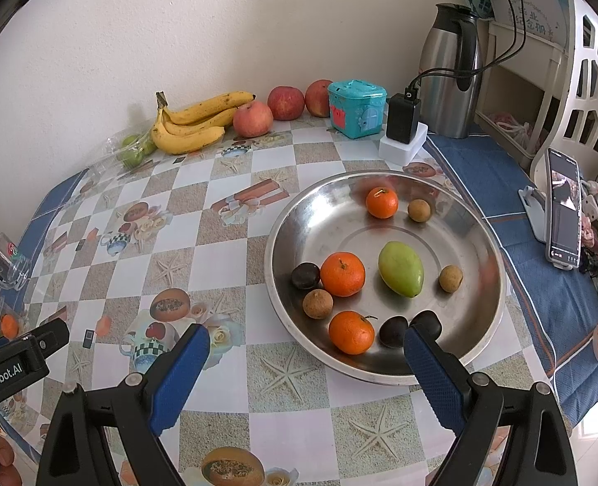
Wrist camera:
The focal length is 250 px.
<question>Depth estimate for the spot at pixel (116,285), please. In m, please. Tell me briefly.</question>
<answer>The z-distance from the camera to the spot at pixel (116,285) is 0.265 m.</answer>
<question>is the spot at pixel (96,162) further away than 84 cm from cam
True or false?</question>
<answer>False.</answer>
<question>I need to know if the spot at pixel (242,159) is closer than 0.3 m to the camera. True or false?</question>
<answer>False.</answer>
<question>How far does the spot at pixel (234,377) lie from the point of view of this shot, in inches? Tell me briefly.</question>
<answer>The range from the camera to the spot at pixel (234,377) is 7.5 in.</answer>
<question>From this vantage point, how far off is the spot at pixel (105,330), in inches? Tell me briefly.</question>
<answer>The spot at pixel (105,330) lies at roughly 8.9 in from the camera.</answer>
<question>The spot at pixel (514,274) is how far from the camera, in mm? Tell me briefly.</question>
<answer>In this image, the depth of the spot at pixel (514,274) is roughly 213 mm.</answer>
